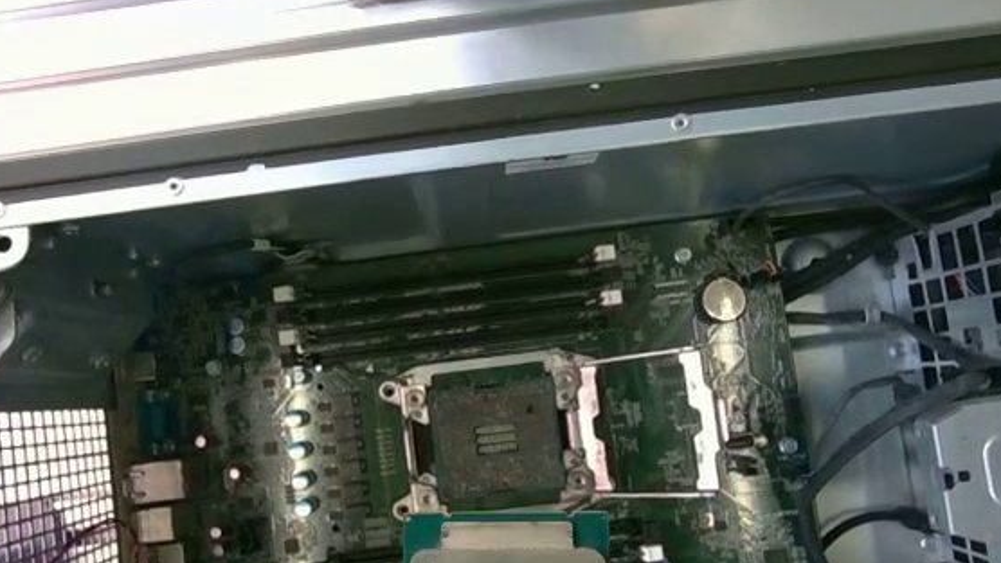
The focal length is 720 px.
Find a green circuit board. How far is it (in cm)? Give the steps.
Pixel: (276, 366)
Edge pixels: (173, 508), (804, 443)
Size in pixels = √((804 - 173)² + (508 - 443)²) = 634 px
True size ≈ 28.8 cm
Depth = focal length × true size / size in pixels = 720 × 28.8 / 634 = 32.7 cm
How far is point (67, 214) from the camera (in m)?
0.194
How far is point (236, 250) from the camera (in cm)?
29.6
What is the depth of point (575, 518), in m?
0.168
